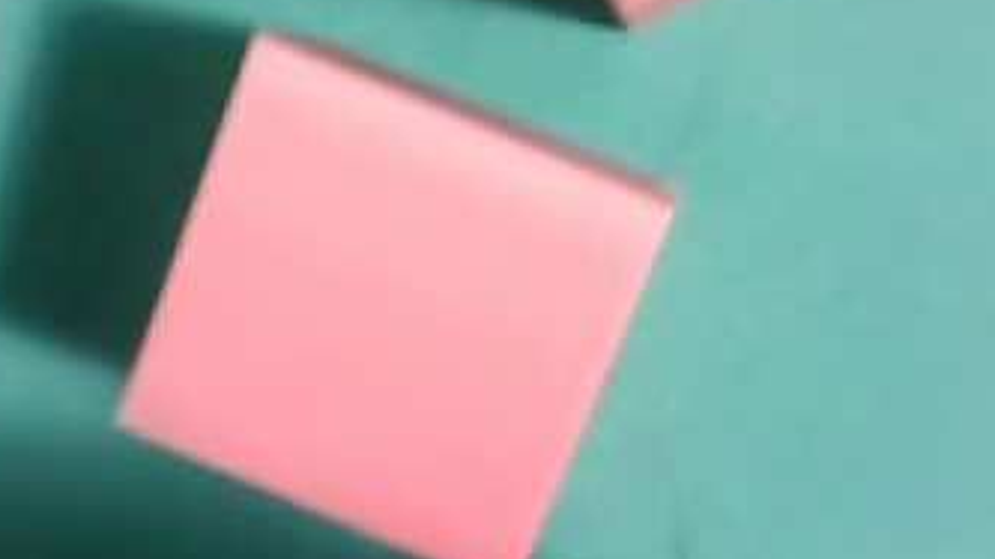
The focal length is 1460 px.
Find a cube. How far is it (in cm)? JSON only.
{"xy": [407, 279], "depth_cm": 9.8}
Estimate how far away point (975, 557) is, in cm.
12.7
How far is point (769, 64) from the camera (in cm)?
12.5
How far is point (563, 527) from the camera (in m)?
0.131
